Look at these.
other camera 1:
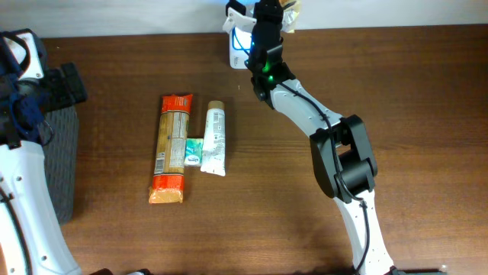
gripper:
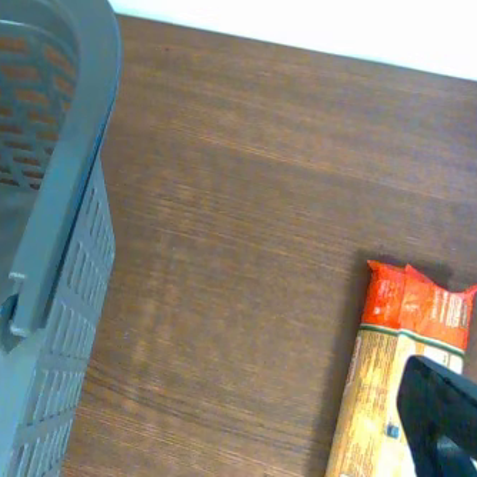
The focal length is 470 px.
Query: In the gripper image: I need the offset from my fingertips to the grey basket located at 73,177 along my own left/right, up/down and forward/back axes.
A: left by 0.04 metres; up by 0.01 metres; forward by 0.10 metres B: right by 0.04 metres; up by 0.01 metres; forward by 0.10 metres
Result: A
